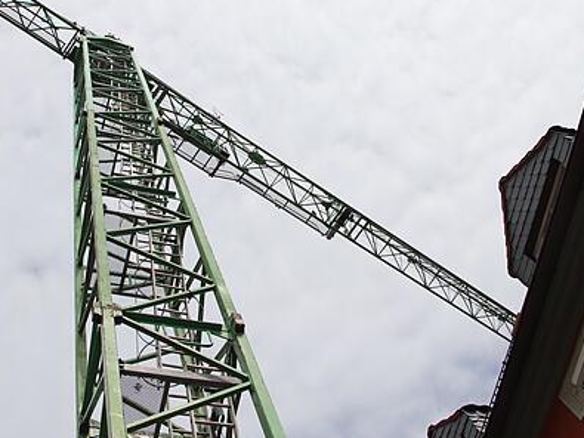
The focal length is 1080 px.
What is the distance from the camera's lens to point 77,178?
29086 mm

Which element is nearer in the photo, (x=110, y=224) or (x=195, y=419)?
(x=195, y=419)

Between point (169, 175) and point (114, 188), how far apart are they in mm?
1392

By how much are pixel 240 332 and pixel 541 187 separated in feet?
23.2

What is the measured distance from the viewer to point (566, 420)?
531 inches

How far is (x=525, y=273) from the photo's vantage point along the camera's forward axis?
15110mm

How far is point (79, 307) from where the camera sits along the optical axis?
23043mm

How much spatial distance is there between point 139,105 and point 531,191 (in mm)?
20484

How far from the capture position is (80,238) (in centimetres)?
2567

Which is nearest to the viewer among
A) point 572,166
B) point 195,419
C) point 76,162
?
point 572,166

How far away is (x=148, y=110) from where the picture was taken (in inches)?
1254

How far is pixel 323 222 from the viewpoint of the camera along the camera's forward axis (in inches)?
1581

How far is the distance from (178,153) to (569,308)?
24.2 meters

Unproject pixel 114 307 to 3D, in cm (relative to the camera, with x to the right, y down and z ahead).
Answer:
(-315, 156, 1923)

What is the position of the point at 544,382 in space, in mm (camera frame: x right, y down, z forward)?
(3238, 2093, 13892)

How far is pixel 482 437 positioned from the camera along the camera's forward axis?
14.5 meters

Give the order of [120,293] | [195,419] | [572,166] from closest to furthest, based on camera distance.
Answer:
1. [572,166]
2. [195,419]
3. [120,293]

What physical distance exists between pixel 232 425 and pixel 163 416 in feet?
6.45

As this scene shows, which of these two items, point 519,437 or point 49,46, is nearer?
point 519,437

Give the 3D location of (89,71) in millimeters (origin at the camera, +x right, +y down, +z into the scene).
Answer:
(-6368, -4623, 33949)

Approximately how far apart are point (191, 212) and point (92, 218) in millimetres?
2206

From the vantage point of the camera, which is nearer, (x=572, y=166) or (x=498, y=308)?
(x=572, y=166)

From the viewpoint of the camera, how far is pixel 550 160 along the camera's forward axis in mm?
14825
